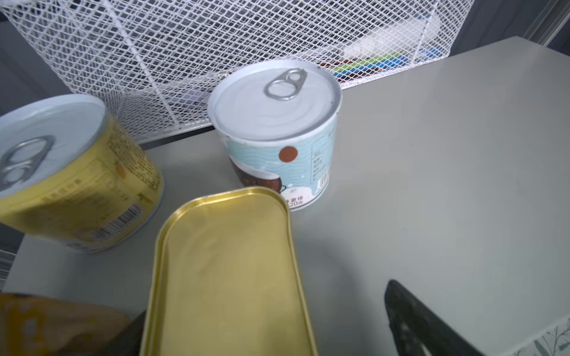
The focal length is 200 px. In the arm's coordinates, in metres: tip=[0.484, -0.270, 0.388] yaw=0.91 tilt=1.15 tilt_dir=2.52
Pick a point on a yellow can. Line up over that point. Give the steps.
Yellow can: pixel (82, 183)
Where the gripper would land: (283, 293)
Gap right in the image ≈ -0.099 m
Gap up in the image ≈ 0.043 m
Image right, in the arm's axes = (cos(yaw), sin(yaw)) = (cos(0.91), sin(0.91)) = (0.614, 0.790)
Image up, in the arm's axes = (-sin(yaw), cos(yaw)) = (-0.790, 0.614)
Move = gap right × image right + gap up × image up = -0.099 × (0.614, 0.790) + 0.043 × (-0.790, 0.614) = (-0.095, -0.052) m
Target = tip + move = (0.484, -0.270) + (-0.095, -0.052) = (0.389, -0.322) m
Distance to move = √((-0.095)² + (-0.052)²) = 0.108 m
Lined up to begin with (within 0.02 m)? 0.108 ≥ 0.02, so no
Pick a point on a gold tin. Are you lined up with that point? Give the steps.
Gold tin: pixel (228, 306)
Where the gripper would land: (283, 293)
Gap right in the image ≈ -0.016 m
Gap up in the image ≈ -0.009 m
Image right, in the arm's axes = (cos(yaw), sin(yaw)) = (cos(0.91), sin(0.91)) = (0.614, 0.790)
Image up, in the arm's axes = (-sin(yaw), cos(yaw)) = (-0.790, 0.614)
Move = gap right × image right + gap up × image up = -0.016 × (0.614, 0.790) + (-0.009) × (-0.790, 0.614) = (-0.003, -0.018) m
Target = tip + move = (0.484, -0.270) + (-0.003, -0.018) = (0.481, -0.288) m
Distance to move = √((-0.003)² + (-0.018)²) = 0.018 m
Lined up (within 0.02 m)? 0.018 < 0.02, so yes
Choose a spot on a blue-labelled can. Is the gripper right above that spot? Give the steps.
Blue-labelled can: pixel (274, 105)
Where the gripper would land: (283, 293)
Gap right in the image ≈ -0.002 m
Gap up in the image ≈ 0.079 m
Image right, in the arm's axes = (cos(yaw), sin(yaw)) = (cos(0.91), sin(0.91)) = (0.614, 0.790)
Image up, in the arm's axes = (-sin(yaw), cos(yaw)) = (-0.790, 0.614)
Move = gap right × image right + gap up × image up = -0.002 × (0.614, 0.790) + 0.079 × (-0.790, 0.614) = (-0.064, 0.047) m
Target = tip + move = (0.484, -0.270) + (-0.064, 0.047) = (0.420, -0.223) m
Distance to move = √((-0.064)² + 0.047²) = 0.079 m
Lined up (within 0.02 m)? 0.079 ≥ 0.02, so no
